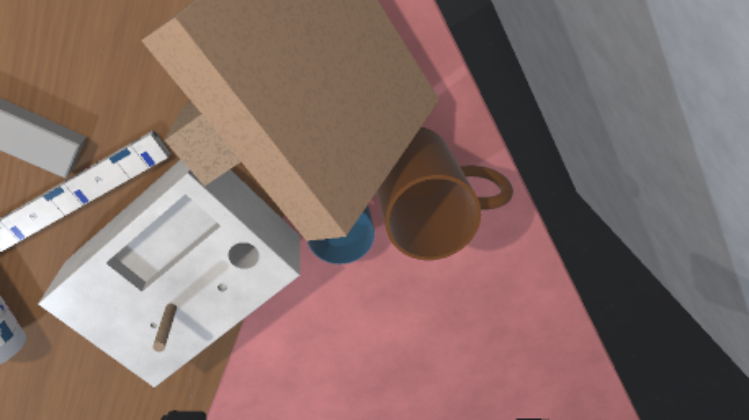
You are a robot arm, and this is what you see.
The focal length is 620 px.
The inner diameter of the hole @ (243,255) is 25 millimetres.
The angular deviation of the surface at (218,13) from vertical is 40°.
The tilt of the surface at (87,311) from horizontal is 0°.
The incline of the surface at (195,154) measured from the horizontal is 0°.
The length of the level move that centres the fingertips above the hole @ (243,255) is 155 millimetres.
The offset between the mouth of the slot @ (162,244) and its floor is 14 millimetres.
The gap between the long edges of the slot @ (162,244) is 38 millimetres.
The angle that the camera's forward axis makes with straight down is 28°.
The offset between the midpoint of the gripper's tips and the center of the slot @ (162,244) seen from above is 181 millimetres.
